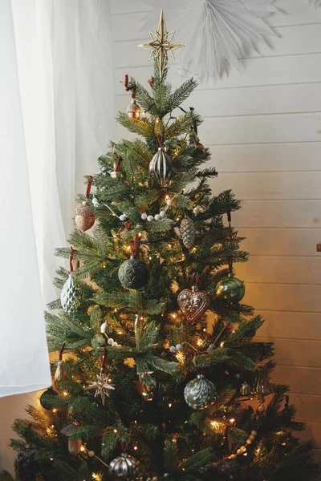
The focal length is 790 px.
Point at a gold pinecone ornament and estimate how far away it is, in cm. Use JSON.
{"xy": [188, 232], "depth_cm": 202.1}
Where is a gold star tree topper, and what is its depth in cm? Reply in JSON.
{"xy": [162, 44], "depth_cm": 204.9}
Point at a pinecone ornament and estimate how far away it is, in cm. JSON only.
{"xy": [70, 296], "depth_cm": 205.3}
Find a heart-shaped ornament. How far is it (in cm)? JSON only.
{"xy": [193, 303], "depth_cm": 199.9}
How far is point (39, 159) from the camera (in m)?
2.18
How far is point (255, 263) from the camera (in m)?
2.63
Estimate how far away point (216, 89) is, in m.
2.59
